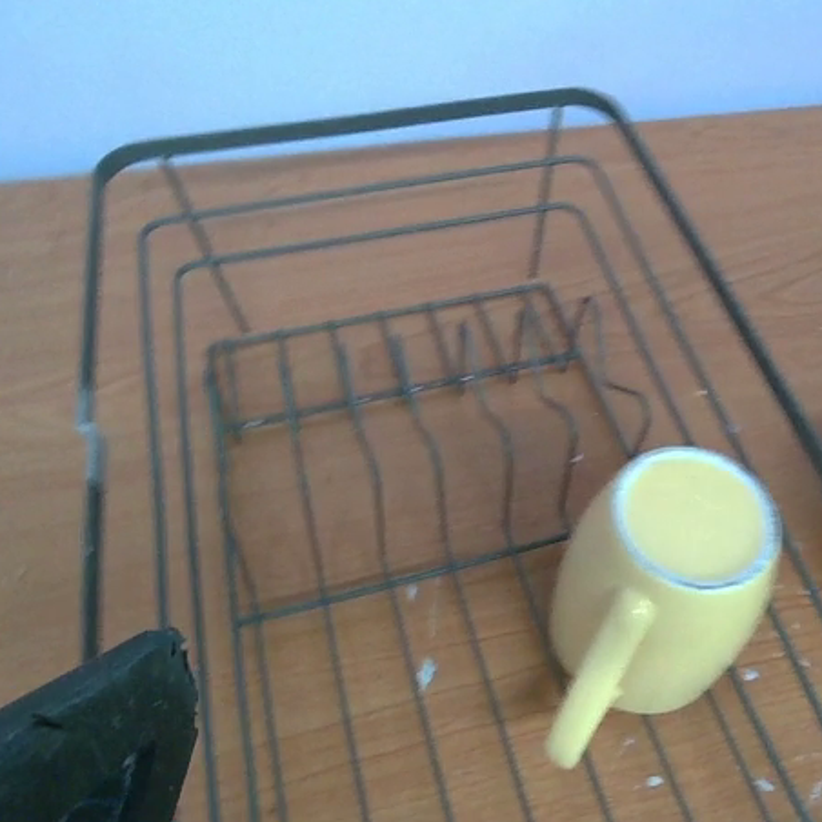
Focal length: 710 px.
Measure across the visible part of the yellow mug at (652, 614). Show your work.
Actual size ≈ 7.3 cm
Edge pixels: (558, 583), (744, 645)
Size in the image = √((744 − 558)² + (645 − 583)²) = 196 px
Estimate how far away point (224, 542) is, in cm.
34.9
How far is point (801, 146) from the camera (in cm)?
56.0
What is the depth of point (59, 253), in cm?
44.6
